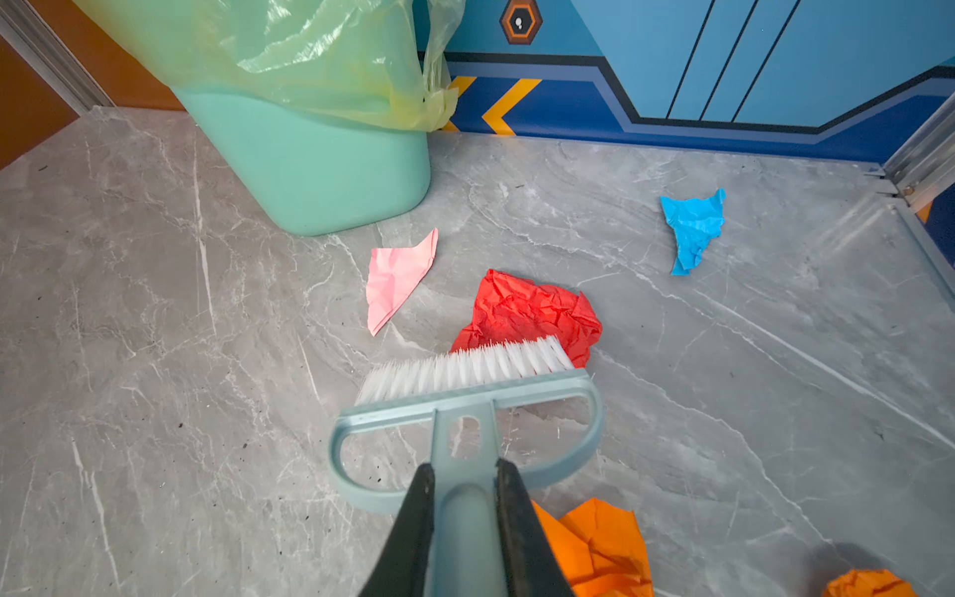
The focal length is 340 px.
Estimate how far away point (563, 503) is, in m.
0.215
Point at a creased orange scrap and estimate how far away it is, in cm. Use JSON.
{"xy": [600, 547], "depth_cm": 19.1}
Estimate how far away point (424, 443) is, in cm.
24.1
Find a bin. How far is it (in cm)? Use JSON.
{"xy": [320, 175], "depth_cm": 30.3}
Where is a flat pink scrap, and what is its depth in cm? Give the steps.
Location: (398, 279)
Edges: (371, 256), (414, 289)
Apparent size = sqrt((414 - 371)**2 + (289 - 256)**2) = 54 px
Physical size ~ 5.3 cm
Distance from the camera = focal length * physical size / apparent size = 340 * 5.3 / 54 = 33.4 cm
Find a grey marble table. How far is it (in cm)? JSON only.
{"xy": [154, 362], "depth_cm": 29.3}
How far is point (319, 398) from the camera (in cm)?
26.4
